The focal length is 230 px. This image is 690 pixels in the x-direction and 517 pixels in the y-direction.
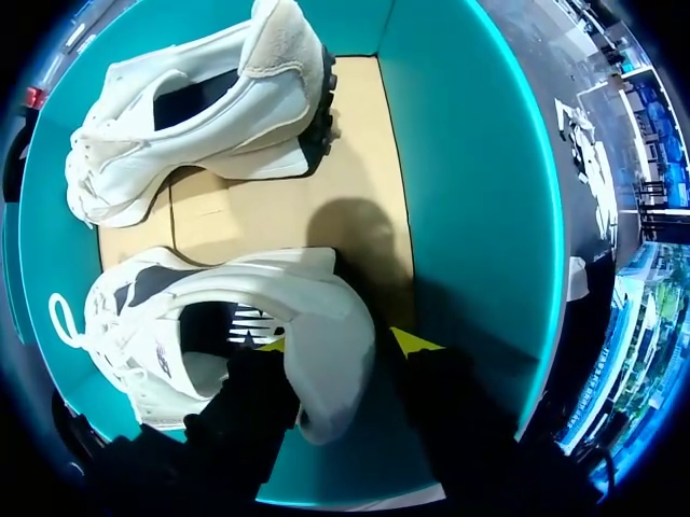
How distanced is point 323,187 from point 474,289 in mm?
129

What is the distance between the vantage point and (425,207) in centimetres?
14.8

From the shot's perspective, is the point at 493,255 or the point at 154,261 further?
the point at 154,261

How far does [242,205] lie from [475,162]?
0.543 ft

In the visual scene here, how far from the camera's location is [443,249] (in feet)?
0.432

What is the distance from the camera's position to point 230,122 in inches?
3.26

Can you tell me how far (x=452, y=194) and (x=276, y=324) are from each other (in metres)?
0.127

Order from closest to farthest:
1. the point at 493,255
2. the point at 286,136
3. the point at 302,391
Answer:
1. the point at 302,391
2. the point at 493,255
3. the point at 286,136

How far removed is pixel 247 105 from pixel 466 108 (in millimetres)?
98

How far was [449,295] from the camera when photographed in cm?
13.1

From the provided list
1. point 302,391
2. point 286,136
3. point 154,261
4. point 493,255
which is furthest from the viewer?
point 154,261

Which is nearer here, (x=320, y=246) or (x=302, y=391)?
(x=302, y=391)

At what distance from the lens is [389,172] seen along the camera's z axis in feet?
0.584

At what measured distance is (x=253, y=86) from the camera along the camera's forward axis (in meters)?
0.071

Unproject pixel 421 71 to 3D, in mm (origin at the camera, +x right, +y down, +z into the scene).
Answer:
(44, -110, 106)

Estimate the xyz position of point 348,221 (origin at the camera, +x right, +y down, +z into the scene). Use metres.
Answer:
(-0.001, -0.021, 0.177)

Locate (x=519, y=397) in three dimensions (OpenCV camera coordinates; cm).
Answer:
(7.4, 6.6, 6.2)

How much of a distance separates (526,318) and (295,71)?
139 millimetres

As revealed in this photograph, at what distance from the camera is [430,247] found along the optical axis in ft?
0.492

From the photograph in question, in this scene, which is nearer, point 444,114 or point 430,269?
point 444,114

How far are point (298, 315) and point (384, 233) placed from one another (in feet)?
0.385

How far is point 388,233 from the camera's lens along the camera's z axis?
0.593 feet

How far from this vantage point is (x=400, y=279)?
0.184 m
